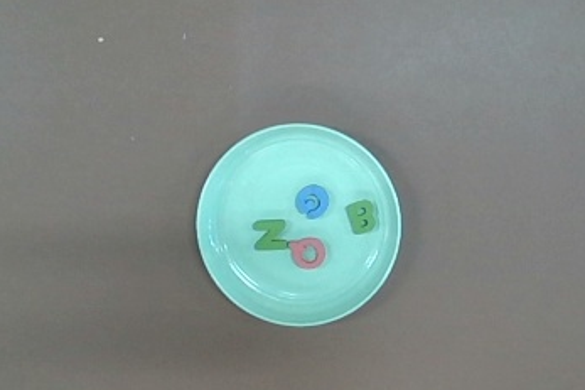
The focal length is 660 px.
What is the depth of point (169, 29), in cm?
62.3
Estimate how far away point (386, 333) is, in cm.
67.7
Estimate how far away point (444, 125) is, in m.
0.632
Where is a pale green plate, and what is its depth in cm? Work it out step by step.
Location: (300, 227)
Opposite edges: (196, 224), (400, 224)
Span in pixels = 400 - 196 = 204 px
Actual span ≈ 19.8 cm
Depth = focal length × actual span / span in pixels = 660 × 19.8 / 204 = 64.1 cm
